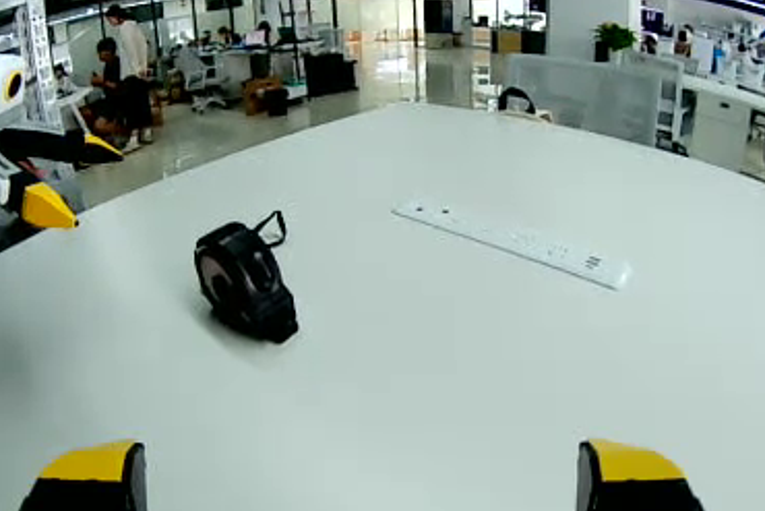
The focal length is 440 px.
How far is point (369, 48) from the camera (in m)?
5.28
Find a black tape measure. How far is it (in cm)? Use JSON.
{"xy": [240, 278], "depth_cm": 33.4}
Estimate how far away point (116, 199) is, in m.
0.68
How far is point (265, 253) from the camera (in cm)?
34.8
